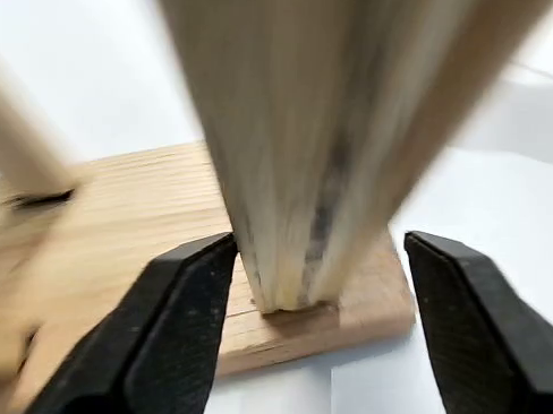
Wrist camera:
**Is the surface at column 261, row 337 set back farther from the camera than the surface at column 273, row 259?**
Yep.

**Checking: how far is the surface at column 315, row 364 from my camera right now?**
14.8 cm.

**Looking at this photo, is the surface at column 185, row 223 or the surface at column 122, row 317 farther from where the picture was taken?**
The surface at column 185, row 223.

